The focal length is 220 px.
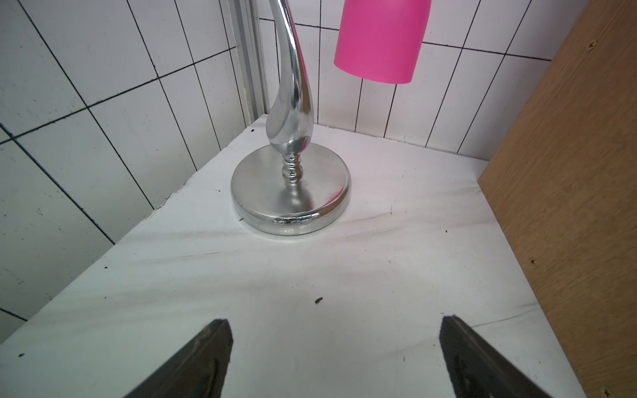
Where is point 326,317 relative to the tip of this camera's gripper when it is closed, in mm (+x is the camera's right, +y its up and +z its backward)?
(0, -40, -88)

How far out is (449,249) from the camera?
23.8 cm

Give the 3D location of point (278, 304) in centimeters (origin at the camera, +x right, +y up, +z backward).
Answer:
(-4.1, -8.3, -18.8)

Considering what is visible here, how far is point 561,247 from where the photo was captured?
19.4 cm

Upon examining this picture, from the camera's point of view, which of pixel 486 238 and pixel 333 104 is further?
pixel 333 104

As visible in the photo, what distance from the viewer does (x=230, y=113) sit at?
1.288 ft

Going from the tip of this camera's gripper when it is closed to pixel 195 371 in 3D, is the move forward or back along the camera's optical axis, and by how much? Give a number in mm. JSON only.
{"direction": "back", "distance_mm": 21}

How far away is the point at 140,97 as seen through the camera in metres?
0.247

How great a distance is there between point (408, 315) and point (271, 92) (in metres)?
0.414

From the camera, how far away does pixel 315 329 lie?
0.581 ft

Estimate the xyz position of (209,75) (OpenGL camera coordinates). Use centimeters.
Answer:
(-17.7, 17.6, -33.5)

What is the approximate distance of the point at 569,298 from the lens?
181 millimetres

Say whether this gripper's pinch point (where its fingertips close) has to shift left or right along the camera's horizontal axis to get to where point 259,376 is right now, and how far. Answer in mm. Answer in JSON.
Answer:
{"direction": "left", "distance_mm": 46}

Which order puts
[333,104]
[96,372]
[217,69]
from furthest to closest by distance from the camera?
[333,104], [217,69], [96,372]

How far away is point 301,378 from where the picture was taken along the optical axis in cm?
15.5

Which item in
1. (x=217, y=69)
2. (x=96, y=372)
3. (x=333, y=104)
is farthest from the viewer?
(x=333, y=104)

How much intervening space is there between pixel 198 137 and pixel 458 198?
1.245ft

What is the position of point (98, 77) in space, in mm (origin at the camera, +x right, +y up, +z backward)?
(-213, 106, -207)

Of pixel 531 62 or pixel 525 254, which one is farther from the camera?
pixel 531 62

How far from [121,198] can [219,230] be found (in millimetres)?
120

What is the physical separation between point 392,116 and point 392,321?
1.044 feet

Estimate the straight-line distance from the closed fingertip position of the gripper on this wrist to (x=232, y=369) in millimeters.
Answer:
107

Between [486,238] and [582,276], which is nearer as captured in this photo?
[582,276]

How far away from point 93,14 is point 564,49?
1.446 feet

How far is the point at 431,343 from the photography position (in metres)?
0.175

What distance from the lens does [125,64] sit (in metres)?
0.227

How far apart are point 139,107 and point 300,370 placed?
0.979 feet
